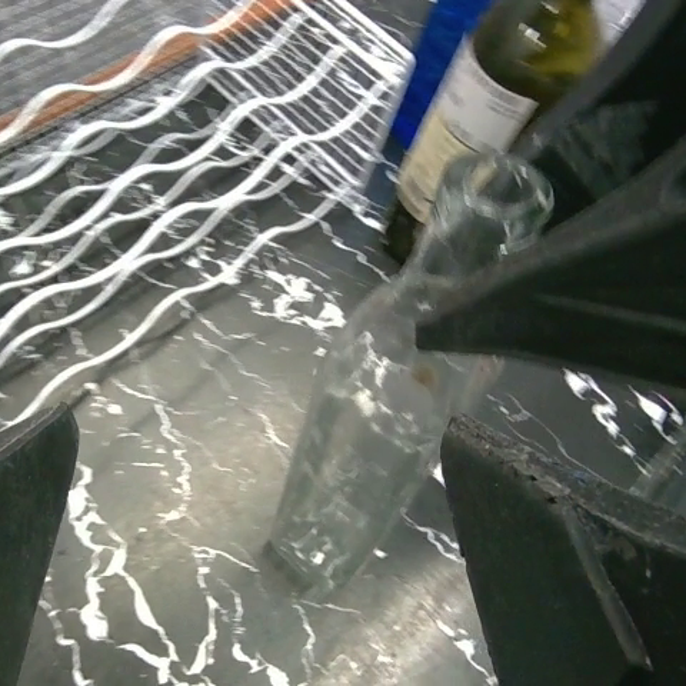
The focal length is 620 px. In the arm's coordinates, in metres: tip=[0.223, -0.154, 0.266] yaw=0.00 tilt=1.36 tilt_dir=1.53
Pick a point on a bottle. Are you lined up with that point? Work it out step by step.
Bottle: at (533, 46)
Going straight down, the gripper lands at: (189, 571)
Gap right in the image: about 0.161 m
Gap up in the image: about 0.246 m
Image right, in the arm's axes = (cos(yaw), sin(yaw)) = (cos(0.00), sin(0.00)) = (1.000, 0.000)
Image up, in the arm's axes = (-sin(yaw), cos(yaw)) = (0.000, 1.000)
Move = gap right * image right + gap up * image up = 0.161 * (1.000, 0.000) + 0.246 * (0.000, 1.000) = (0.161, 0.246) m
Goal = tip + move = (0.223, -0.154) + (0.161, 0.246) = (0.384, 0.092) m
Distance to move = sqrt(0.161^2 + 0.246^2) = 0.294 m
Lined up (within 0.02 m)? 0.294 >= 0.02, so no
